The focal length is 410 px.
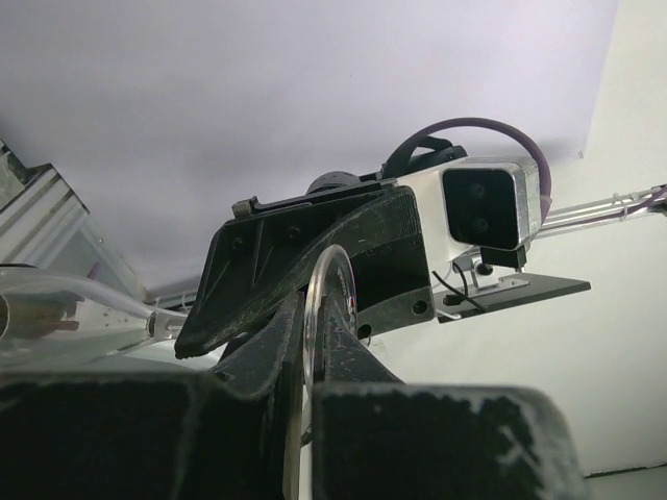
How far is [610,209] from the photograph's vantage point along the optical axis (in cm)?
63.8

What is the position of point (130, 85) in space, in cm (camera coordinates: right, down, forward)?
(-27.1, -22.5, 54.4)

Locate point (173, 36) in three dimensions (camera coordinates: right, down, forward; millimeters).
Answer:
(-201, -274, 512)

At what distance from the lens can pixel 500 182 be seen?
19.2cm

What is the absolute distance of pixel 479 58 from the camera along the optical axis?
1.921 ft

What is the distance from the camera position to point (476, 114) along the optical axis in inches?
25.33

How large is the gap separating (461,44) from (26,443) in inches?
25.64

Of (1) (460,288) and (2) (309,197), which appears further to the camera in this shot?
(1) (460,288)

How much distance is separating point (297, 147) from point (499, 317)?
734 millimetres

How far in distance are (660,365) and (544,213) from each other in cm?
148.8

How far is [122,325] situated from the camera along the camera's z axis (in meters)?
0.42

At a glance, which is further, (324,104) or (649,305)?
(649,305)

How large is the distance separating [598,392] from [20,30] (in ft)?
5.64

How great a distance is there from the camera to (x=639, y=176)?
797mm

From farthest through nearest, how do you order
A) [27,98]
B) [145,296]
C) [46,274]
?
[145,296] > [27,98] > [46,274]

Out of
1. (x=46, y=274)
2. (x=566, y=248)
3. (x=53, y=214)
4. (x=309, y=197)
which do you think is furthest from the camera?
(x=566, y=248)

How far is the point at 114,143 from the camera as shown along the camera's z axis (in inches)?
23.31

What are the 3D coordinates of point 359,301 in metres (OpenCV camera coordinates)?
(0.013, 0.024, 0.204)

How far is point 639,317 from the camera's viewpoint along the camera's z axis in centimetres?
110.9

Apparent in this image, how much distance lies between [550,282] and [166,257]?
636 millimetres

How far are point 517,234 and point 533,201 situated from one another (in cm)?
1.8

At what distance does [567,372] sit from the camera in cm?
126.3

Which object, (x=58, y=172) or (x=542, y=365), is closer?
(x=58, y=172)
